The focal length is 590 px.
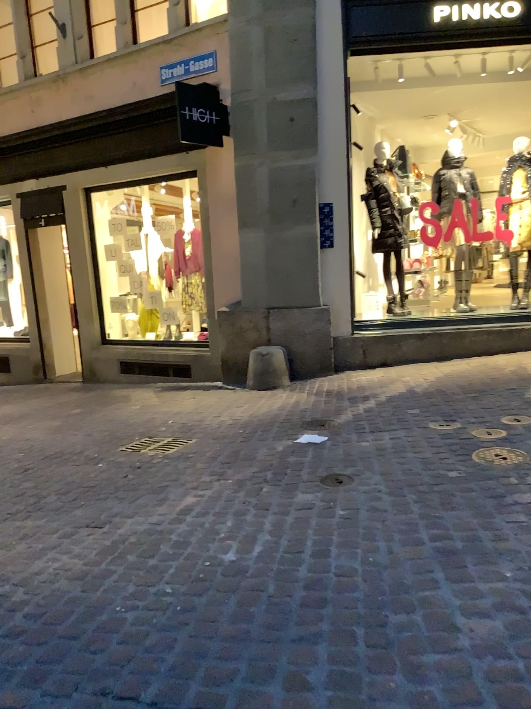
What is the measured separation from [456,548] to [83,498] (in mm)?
2026

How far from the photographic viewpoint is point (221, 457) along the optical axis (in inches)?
150

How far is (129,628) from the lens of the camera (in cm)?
196

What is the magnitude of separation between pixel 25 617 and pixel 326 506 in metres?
1.39

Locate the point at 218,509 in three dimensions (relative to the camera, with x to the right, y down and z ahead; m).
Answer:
(-0.23, 0.82, 2.95)

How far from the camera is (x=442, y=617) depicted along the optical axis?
186 centimetres

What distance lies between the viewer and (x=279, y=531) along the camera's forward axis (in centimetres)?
262

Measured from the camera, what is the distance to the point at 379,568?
2.21 m

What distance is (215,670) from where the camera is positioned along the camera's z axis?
1.72m

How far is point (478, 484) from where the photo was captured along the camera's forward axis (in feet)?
9.49

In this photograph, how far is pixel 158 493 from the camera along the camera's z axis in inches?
129

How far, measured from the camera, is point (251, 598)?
6.83ft

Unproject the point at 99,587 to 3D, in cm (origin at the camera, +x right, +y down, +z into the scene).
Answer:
(-63, 92, 226)

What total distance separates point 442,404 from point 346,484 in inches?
64.6

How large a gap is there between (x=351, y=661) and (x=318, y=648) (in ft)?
0.38

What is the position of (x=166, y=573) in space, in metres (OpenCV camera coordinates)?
(-0.39, 0.89, 2.32)
